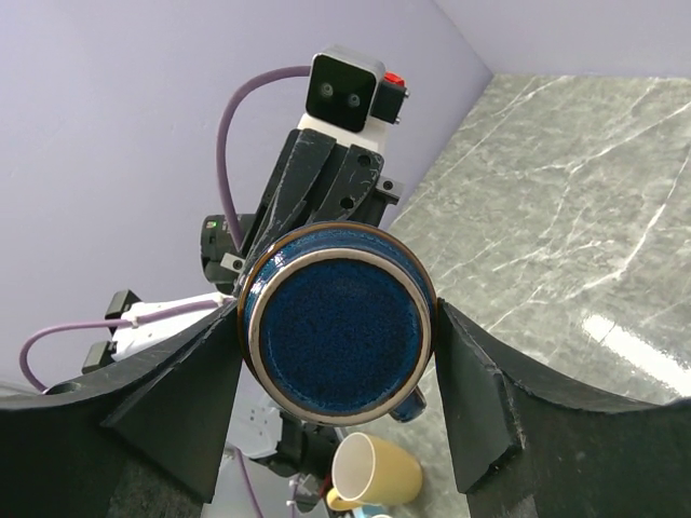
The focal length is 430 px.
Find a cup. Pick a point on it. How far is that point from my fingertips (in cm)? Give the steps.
Where the fingertips would meet: at (338, 309), depth ≈ 14.9 cm
Cup: at (375, 472), depth ≈ 50.9 cm
Forward = object depth - fingertip depth = 50.9 - 14.9 = 36.0 cm
Right of the fingertips ≈ 3.2 cm
Down from the fingertips ≈ 24.2 cm
Straight-line distance = √(forward² + right² + down²) = √(36.0² + 3.2² + 24.2²) = 43.5 cm
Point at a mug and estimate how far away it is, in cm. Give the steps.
Position in the image: (337, 301)
Opposite edges: (331, 223), (344, 425)
Span in pixels = √((344 - 331)² + (425 - 223)²) = 202 px
True span ≈ 6.2 cm
Distance = focal length × true span / span in pixels = 430 × 6.2 / 202 = 13.2 cm
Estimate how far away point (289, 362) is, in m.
0.125
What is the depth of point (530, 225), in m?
0.620
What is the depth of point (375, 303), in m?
0.124
